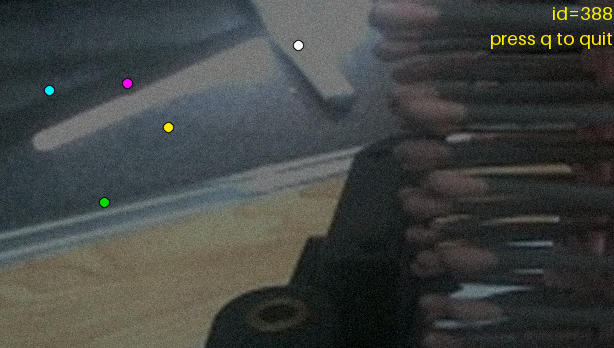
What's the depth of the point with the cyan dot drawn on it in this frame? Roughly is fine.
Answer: 1.5 m
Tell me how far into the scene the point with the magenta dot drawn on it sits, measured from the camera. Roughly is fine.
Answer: 1.6 m
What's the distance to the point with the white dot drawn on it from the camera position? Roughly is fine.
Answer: 1.6 m
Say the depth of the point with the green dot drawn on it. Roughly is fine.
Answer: 1.3 m
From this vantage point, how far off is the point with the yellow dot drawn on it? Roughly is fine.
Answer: 1.5 m
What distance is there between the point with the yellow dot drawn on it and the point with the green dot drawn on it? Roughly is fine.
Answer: 0.2 m
